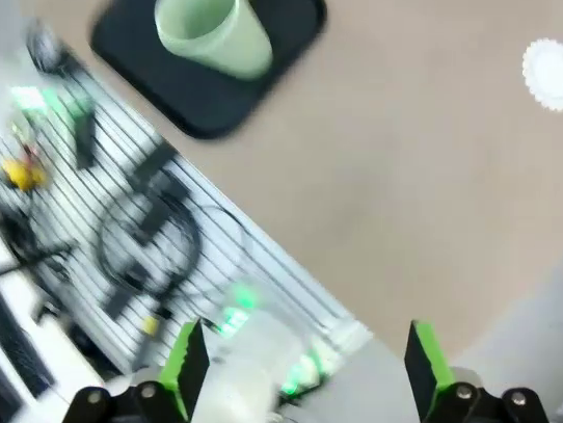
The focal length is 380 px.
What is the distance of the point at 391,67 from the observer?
423mm

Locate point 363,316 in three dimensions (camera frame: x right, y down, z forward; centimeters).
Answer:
(10.7, 13.8, 46.9)

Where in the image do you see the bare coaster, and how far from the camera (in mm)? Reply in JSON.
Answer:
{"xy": [553, 74], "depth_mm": 372}

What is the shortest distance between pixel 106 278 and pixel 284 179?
45.7cm

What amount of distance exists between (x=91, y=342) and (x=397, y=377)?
3.969ft

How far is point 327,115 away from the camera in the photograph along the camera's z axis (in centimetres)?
44.9

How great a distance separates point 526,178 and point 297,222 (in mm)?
304

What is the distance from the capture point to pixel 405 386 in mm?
1410

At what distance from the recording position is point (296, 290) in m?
0.63

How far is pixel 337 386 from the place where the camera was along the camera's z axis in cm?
147.0

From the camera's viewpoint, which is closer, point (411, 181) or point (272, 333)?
point (411, 181)

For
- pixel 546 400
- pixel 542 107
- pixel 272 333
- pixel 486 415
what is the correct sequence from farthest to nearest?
pixel 546 400 > pixel 272 333 > pixel 542 107 > pixel 486 415

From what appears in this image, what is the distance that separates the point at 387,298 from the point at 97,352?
675 mm

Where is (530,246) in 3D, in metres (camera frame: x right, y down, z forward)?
(0.325, 0.043, 0.410)

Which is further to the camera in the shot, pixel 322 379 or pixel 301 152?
pixel 322 379

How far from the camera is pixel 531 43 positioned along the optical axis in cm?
37.4

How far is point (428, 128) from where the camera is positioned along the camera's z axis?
42.3 centimetres

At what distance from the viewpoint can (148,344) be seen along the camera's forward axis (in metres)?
0.69

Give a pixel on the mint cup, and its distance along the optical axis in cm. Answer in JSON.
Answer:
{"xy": [211, 21], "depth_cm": 39.0}
